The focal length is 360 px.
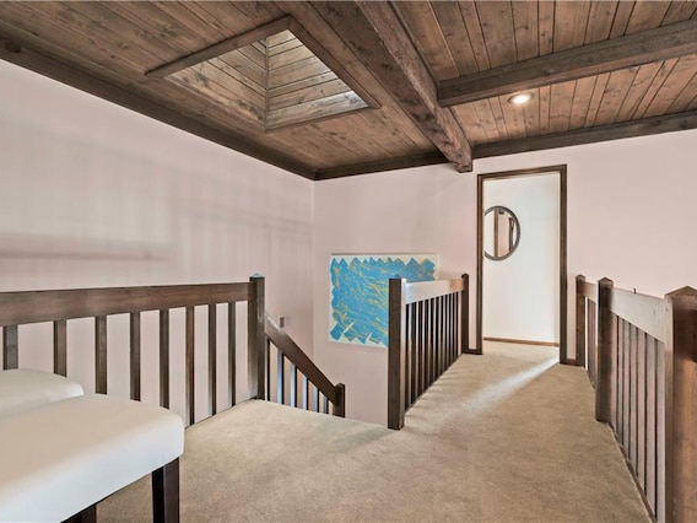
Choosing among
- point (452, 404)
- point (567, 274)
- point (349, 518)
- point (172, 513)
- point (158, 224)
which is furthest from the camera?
point (567, 274)

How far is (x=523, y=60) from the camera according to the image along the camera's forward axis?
230cm

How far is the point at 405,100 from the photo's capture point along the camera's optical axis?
91.3 inches

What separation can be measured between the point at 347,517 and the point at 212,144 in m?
3.23

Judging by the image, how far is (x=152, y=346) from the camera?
9.48 ft

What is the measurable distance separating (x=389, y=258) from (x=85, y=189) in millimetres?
3042

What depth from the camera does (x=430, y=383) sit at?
2832mm

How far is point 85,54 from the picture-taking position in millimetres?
2241

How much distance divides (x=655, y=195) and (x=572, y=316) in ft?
4.16

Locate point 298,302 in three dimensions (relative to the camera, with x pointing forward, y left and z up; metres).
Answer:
(4.61, 0.65, -0.53)

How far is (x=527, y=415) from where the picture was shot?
222 centimetres

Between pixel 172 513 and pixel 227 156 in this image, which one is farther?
pixel 227 156

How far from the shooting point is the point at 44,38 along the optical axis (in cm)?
208

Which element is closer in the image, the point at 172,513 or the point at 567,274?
the point at 172,513

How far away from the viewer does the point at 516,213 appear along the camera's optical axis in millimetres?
4810

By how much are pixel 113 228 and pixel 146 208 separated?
0.32m

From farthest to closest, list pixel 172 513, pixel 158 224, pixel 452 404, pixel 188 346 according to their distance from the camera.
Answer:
pixel 158 224 → pixel 452 404 → pixel 188 346 → pixel 172 513

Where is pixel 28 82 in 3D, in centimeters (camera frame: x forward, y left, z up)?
(219, 199, 111)

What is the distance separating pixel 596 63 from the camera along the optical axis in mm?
2113

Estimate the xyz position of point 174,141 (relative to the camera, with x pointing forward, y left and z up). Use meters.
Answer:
(3.07, 1.51, 1.04)

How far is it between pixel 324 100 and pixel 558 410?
9.57 feet

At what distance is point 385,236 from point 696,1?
308 centimetres

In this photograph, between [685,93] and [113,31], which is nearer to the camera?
[113,31]
